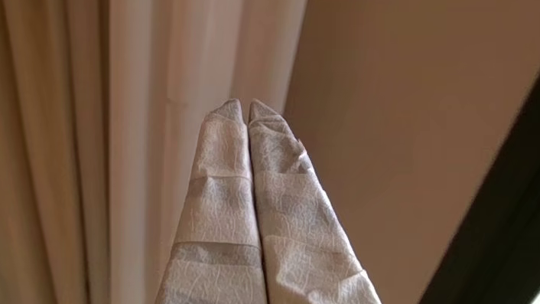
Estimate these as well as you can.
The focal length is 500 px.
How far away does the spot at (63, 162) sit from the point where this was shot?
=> Around 19.9 in.
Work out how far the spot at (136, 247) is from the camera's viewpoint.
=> Around 20.5 in.
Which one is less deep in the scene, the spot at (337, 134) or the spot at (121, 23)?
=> The spot at (121, 23).
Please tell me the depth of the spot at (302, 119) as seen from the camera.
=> Around 22.3 in.
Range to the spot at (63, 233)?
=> Around 22.6 in.
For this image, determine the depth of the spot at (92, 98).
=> Around 18.0 in.
